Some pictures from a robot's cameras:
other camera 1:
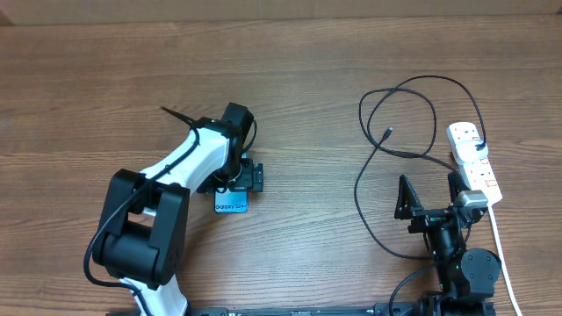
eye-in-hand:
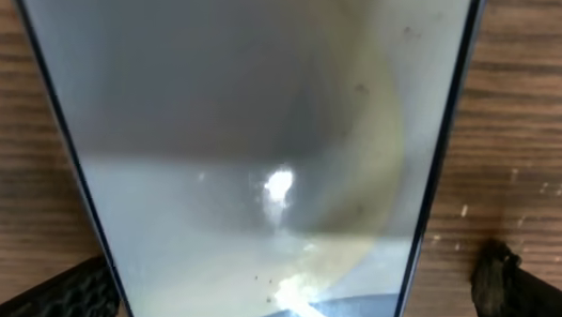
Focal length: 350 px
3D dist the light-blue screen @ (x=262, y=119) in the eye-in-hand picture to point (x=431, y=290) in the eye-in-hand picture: 7.5 centimetres
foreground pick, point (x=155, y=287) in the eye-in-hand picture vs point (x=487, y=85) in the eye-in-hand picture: Point (x=487, y=85) in the eye-in-hand picture
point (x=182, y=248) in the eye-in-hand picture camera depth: 8.3 centimetres
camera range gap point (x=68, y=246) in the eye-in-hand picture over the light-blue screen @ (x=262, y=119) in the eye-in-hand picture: 2.9 centimetres
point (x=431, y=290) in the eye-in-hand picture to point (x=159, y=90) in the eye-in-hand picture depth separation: 3.8 centimetres
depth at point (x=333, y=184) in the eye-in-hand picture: 7.5 centimetres
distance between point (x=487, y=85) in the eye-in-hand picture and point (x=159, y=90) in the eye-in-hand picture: 6.5 centimetres
